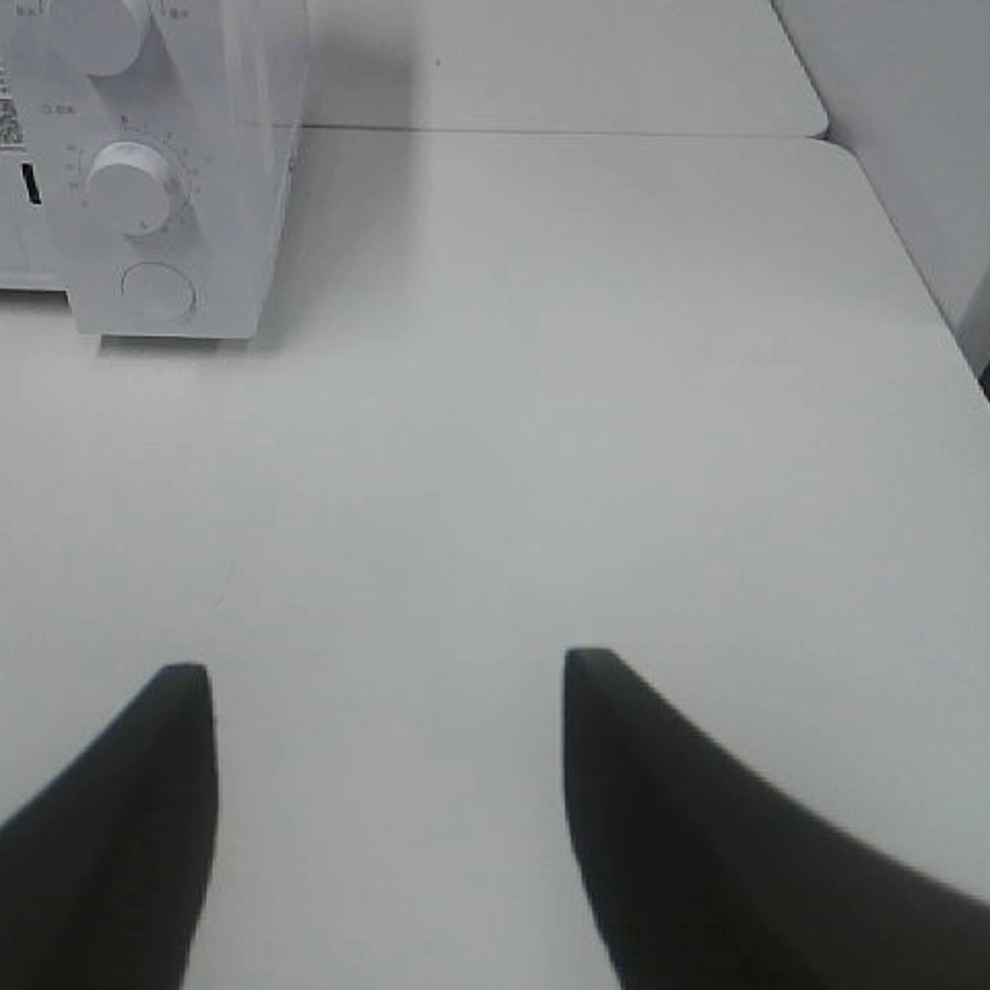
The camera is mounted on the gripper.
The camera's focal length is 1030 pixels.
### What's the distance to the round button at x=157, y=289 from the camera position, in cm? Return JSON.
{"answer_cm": 49.9}

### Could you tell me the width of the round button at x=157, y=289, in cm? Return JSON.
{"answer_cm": 3.4}

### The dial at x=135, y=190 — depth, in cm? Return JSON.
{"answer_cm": 44.0}

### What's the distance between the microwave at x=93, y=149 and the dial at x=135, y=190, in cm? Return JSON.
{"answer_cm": 2.6}

